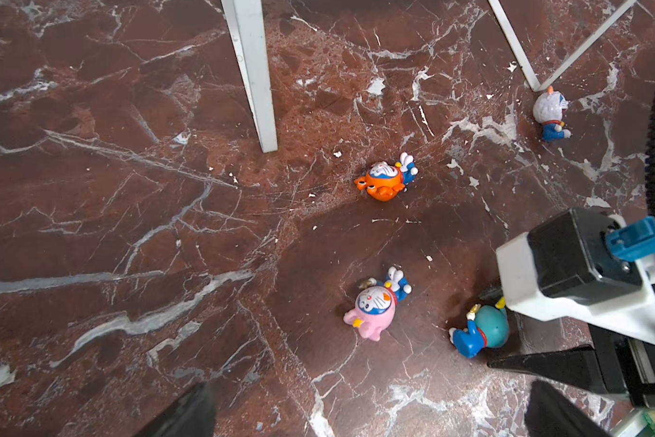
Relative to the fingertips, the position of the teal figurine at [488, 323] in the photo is higher.
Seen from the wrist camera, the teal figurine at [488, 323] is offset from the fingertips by 9.0 cm to the right.
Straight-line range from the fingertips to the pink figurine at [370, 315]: 12.8 cm.
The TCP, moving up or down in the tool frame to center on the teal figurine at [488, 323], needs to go 8.5 cm down.
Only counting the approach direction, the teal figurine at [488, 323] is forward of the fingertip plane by 11.8 cm.
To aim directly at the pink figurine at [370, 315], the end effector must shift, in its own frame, down.
